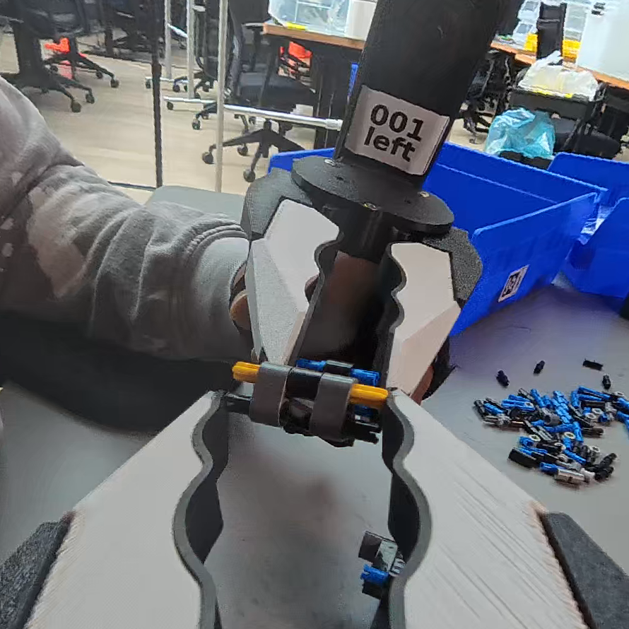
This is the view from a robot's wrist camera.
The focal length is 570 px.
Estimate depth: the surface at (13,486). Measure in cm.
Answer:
28.1 centimetres
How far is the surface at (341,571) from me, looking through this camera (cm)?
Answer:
25.8 centimetres
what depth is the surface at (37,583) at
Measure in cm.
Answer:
7.3 centimetres
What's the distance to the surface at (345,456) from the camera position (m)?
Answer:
0.341 metres
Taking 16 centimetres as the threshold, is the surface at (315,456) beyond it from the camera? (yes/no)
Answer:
yes
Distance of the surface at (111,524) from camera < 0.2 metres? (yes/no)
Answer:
yes
